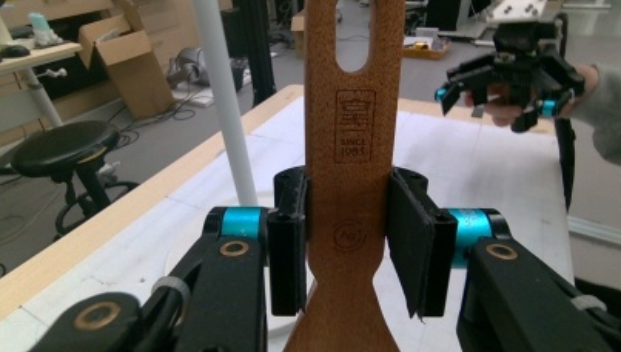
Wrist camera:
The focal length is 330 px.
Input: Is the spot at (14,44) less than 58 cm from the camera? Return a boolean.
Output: false
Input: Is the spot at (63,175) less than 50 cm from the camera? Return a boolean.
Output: false
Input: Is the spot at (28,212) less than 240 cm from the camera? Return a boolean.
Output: true
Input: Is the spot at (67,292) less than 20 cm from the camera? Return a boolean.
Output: false
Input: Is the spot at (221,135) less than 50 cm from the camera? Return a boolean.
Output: false
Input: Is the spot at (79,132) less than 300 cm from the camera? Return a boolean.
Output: true
